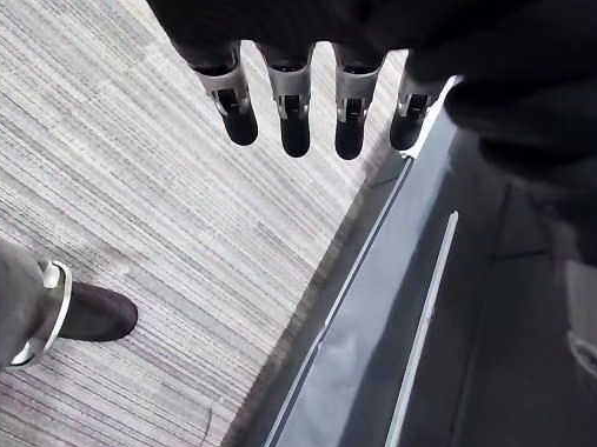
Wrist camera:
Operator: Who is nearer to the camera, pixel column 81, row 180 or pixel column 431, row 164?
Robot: pixel column 81, row 180
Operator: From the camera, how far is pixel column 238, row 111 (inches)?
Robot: 6.0 in
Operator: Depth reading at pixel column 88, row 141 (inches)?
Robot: 21.2 in
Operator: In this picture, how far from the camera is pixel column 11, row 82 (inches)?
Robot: 20.1 in
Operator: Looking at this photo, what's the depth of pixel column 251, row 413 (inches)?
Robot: 21.8 in
